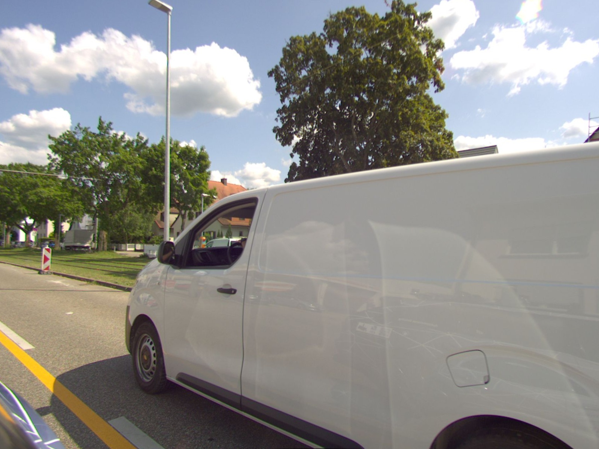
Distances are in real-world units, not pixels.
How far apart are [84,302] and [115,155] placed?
114ft

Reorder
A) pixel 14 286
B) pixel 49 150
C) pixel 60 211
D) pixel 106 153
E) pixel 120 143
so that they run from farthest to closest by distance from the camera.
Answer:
pixel 60 211, pixel 120 143, pixel 106 153, pixel 49 150, pixel 14 286

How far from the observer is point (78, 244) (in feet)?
156

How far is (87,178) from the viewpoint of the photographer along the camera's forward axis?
151 feet

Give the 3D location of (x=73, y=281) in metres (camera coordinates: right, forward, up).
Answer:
(-9.11, 15.61, -2.25)

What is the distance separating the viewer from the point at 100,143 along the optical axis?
1670 inches

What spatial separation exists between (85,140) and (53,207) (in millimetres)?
14390

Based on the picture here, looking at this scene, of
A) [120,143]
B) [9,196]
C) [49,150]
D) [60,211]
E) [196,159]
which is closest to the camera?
[196,159]

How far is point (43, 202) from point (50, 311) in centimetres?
5061

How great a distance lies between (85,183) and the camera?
46.5 m

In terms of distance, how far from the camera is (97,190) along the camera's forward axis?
135 ft

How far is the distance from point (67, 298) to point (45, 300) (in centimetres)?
69

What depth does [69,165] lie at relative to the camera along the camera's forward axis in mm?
42135

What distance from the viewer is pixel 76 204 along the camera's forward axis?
5157 cm

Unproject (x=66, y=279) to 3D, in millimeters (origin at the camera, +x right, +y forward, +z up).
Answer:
(-9825, 16350, -2273)

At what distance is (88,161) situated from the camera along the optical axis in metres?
38.8

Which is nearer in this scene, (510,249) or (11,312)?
(510,249)

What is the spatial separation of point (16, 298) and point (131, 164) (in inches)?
1248

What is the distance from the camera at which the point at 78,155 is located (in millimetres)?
40221

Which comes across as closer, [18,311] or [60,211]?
[18,311]

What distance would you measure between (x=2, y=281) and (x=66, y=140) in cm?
2775

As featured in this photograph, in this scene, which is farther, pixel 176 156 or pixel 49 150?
pixel 49 150

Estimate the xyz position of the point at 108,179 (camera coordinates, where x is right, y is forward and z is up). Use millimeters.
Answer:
(-22948, 46259, 5288)
